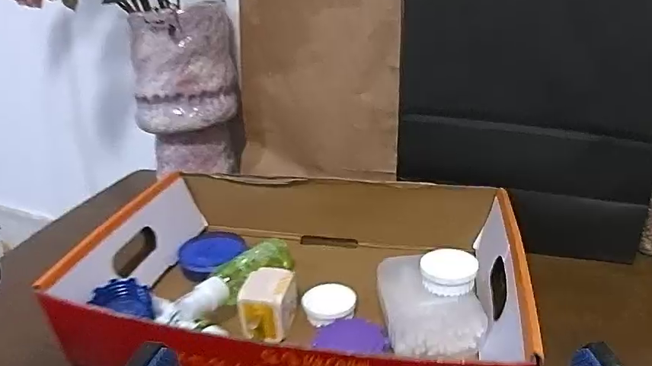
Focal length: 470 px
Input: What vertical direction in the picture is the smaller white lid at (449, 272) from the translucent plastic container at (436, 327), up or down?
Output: Up
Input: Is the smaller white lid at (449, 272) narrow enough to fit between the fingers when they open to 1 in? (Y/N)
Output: N
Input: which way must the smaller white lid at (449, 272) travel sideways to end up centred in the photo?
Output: Left
